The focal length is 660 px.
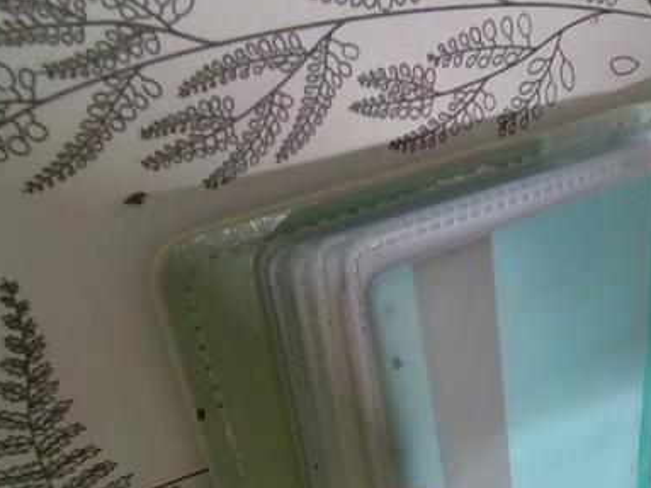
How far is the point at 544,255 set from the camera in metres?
0.096

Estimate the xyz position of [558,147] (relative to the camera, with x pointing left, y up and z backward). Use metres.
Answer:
(-0.037, 0.015, -0.102)

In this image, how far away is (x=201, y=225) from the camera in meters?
0.084

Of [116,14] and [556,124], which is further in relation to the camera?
[556,124]

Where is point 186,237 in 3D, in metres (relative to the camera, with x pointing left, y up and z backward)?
(0.017, 0.001, -0.084)

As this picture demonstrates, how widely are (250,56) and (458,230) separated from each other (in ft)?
0.112

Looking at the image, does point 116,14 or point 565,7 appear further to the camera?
point 565,7

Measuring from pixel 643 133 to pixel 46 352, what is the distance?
0.093 meters

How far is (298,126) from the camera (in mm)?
86

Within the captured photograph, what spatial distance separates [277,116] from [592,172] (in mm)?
47

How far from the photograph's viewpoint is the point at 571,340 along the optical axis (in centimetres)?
10.3

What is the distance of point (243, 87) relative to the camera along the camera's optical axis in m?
0.082

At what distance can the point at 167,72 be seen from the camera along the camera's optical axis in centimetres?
7.8

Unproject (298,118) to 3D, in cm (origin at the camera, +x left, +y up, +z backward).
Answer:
(0.3, 1.6, -8.6)

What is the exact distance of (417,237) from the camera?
3.39 inches

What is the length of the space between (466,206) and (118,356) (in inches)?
1.91

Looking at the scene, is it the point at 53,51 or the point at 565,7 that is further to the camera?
the point at 565,7

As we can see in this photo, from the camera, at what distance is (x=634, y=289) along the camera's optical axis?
108 mm

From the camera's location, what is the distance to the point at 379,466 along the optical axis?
0.093m

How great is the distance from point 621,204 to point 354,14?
5.1cm
